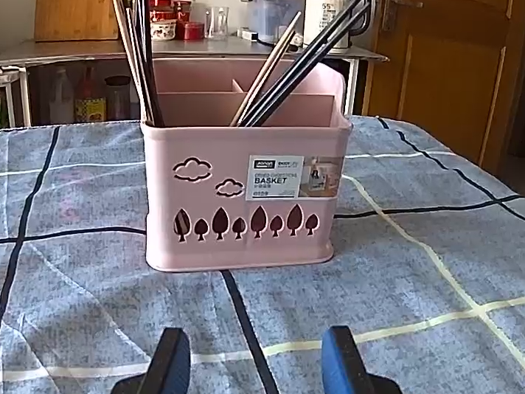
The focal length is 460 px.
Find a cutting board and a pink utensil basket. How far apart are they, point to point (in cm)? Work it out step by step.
Cutting board: at (73, 6), depth ~ 135.7 cm
Pink utensil basket: at (232, 196), depth ~ 31.6 cm
Offset in the image plane ~ 95.0 cm
Depth offset = 135.7 - 31.6 = 104.1 cm
Straight-line distance = sqrt(offset in the image plane**2 + depth offset**2) = sqrt(95.0**2 + 104.1**2) = 140.9 cm
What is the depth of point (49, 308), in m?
0.271
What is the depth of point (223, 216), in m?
0.324
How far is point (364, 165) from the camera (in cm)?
53.8
